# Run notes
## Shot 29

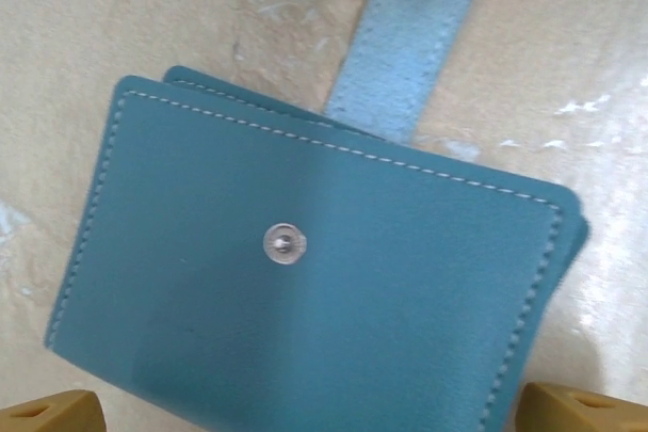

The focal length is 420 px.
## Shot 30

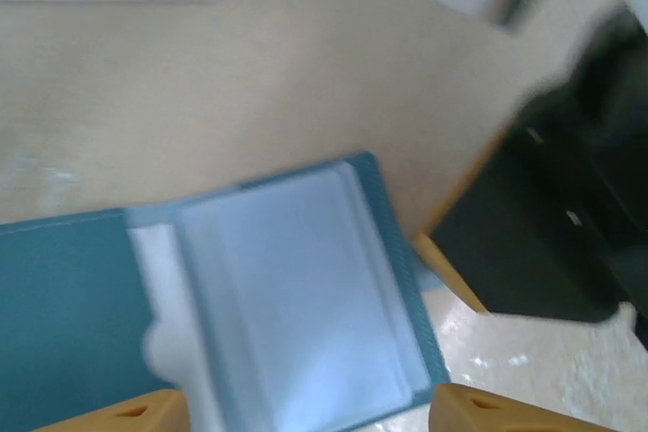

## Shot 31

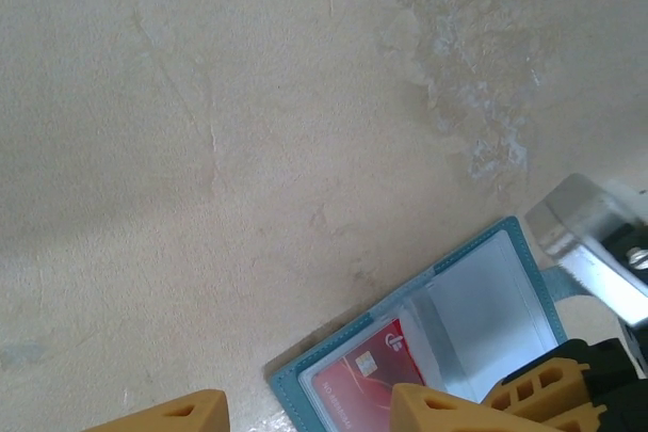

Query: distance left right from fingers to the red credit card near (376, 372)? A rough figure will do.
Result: 36 mm right
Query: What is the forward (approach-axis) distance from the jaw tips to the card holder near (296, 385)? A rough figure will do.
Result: Around 81 mm
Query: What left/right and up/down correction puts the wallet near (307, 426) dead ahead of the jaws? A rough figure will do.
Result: 1 mm right, 92 mm down
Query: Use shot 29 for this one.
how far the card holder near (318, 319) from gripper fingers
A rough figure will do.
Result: Around 22 mm
